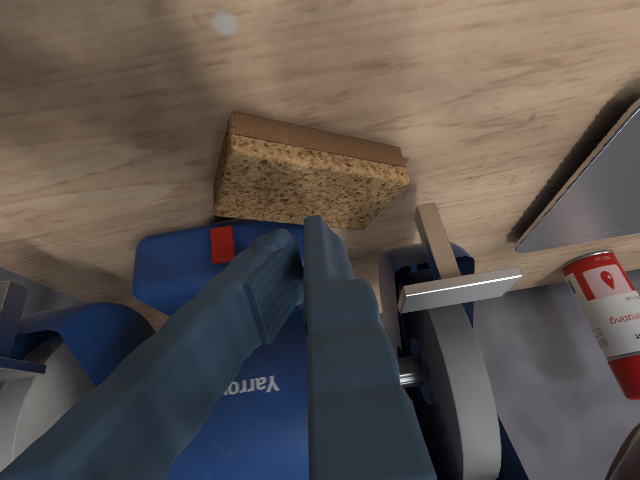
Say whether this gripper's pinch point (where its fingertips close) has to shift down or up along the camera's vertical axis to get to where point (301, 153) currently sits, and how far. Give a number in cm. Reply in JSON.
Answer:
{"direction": "up", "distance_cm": 5.0}

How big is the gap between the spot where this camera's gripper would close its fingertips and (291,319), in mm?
79

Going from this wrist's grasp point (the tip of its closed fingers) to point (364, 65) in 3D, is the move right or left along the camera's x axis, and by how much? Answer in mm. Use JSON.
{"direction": "right", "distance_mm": 28}

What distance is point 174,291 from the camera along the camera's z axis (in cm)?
25.0

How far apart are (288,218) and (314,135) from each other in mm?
59

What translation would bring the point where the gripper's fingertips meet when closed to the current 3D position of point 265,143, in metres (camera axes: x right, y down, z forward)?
(-0.022, -0.054, -0.013)

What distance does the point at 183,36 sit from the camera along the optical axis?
0.15m

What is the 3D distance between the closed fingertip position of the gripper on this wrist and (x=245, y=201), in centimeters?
4.9

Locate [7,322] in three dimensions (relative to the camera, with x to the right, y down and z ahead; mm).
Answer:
(-199, 53, 222)

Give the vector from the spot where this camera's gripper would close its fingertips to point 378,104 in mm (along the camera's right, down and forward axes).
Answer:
(39, -79, 1)

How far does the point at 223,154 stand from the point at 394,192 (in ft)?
0.35

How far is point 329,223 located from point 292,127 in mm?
75

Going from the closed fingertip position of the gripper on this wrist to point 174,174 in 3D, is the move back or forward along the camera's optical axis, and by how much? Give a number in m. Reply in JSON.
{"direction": "forward", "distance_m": 0.028}

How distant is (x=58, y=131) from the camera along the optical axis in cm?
18.1

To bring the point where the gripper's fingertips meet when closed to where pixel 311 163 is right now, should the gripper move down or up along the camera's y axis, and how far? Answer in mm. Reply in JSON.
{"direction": "up", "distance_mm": 45}

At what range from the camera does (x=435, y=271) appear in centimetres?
20.1

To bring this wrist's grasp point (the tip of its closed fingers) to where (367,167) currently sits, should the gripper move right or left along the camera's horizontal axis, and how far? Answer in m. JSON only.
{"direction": "right", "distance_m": 0.034}

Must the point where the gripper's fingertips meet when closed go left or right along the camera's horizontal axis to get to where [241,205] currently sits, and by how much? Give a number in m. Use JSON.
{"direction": "left", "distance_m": 0.041}

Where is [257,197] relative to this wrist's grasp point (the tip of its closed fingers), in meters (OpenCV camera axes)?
(-0.030, -0.029, 0.013)

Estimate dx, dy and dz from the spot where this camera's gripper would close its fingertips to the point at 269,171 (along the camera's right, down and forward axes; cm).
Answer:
(-2.1, -4.1, -0.6)
